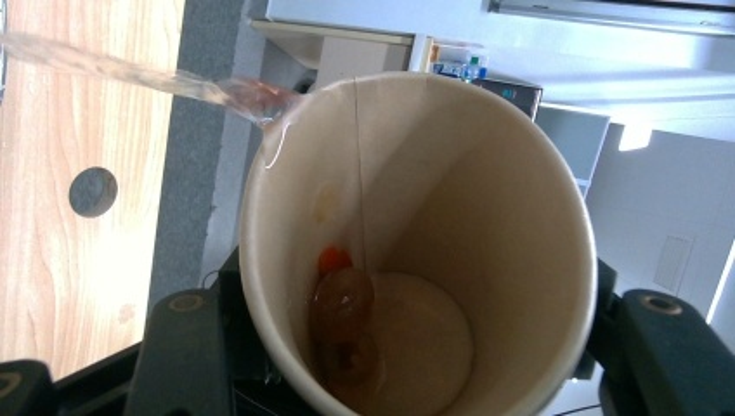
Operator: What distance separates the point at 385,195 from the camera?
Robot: 0.128 meters.
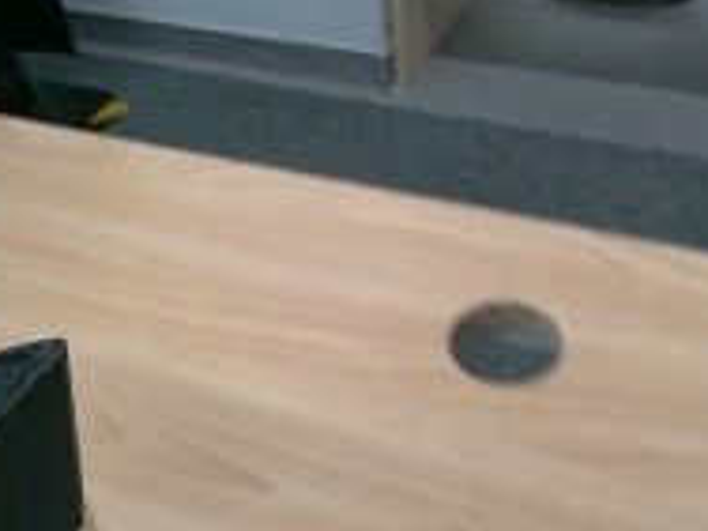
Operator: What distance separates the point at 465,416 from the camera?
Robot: 0.332 meters.
